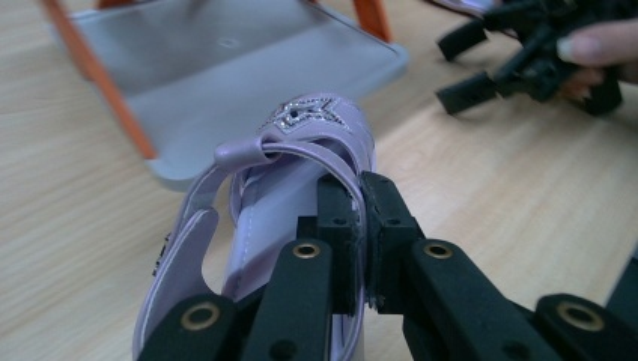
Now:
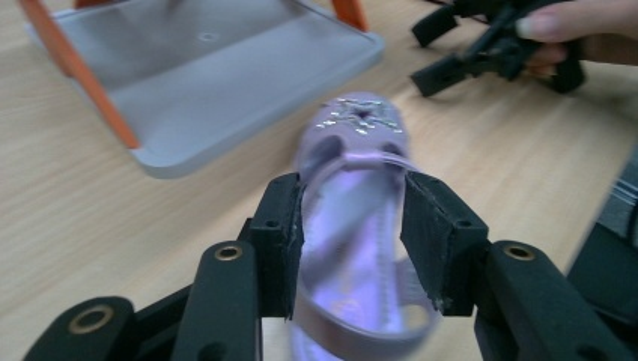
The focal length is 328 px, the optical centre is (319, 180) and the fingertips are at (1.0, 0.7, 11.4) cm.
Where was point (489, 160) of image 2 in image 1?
[517, 185]
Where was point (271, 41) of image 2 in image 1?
[292, 49]
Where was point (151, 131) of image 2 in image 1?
[167, 141]
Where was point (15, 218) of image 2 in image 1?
[28, 227]
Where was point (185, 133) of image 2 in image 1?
[202, 144]
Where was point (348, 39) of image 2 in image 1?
[370, 50]
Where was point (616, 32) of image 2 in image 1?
out of view
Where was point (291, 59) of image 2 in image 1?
[311, 69]
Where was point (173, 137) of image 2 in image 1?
[190, 148]
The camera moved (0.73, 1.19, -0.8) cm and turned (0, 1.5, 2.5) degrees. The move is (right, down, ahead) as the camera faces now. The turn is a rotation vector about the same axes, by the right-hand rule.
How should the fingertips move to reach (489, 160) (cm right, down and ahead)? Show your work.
Same point in image 1: (517, 185)
Lens distortion: small
Without the rotation = (517, 185) rotated by (0, -1.5, -2.5) degrees = (505, 177)
Shift in y = 177 − 160 = 17 px
Pixels from centre = 177 − 180 = -3 px
Depth = (focal length × move down − pixels from centre × move ahead) / shift = (328 × 1.19 − (-3) × (-0.8)) / 17 = (390.32 − 2.4) / 17 = 387.92 / 17 = 22.8 cm
Right of the camera ≈ 12.0 cm
Down from the camera ≈ -1.4 cm
Offset = (right, down, depth) − fingertips = (12.0, -1.4, 22.8) − (1.0, 0.7, 11.4) = (11.0, -2.1, 11.4) cm
Between the fingers? no
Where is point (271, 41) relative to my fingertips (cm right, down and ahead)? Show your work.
Same point in image 1: (292, 49)
Lens distortion: small
Without the rotation = (292, 49) rotated by (0, -1.5, -2.5) degrees = (278, 50)
Shift in y = 50 − 41 = 9 px, too small to triangulate
Estimated depth ≈ 30.9 cm
Right of the camera = (x − centre x) × depth / focal length = (271 − 319) × 30.9 / 328 = -4.5 cm
Down from the camera = (y − centre y) × depth / focal length = (41 − 180) × 30.9 / 328 = -13.1 cm
Offset = (right, down, depth) − fingertips = (-4.5, -13.1, 30.9) − (1.0, 0.7, 11.4) = (-5.5, -13.8, 19.5) cm
Between the fingers? no
